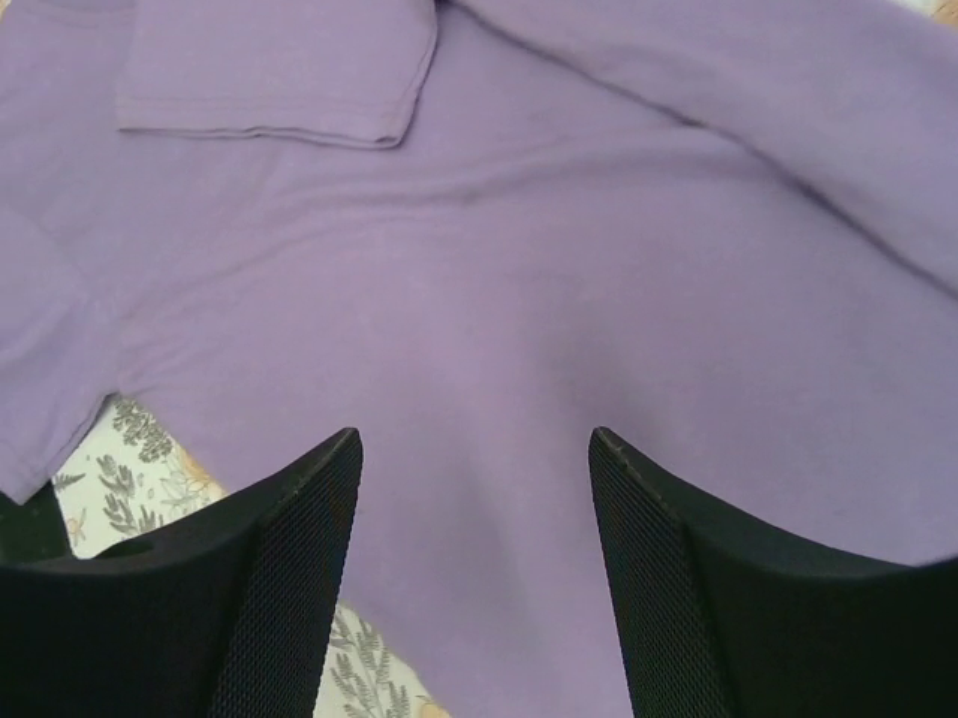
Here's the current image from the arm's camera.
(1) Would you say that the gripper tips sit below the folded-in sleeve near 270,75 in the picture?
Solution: Yes.
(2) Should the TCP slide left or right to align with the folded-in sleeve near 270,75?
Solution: Left.
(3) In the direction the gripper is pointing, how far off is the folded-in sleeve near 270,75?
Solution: 10.0 in.
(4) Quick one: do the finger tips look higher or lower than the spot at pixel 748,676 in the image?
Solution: Higher.
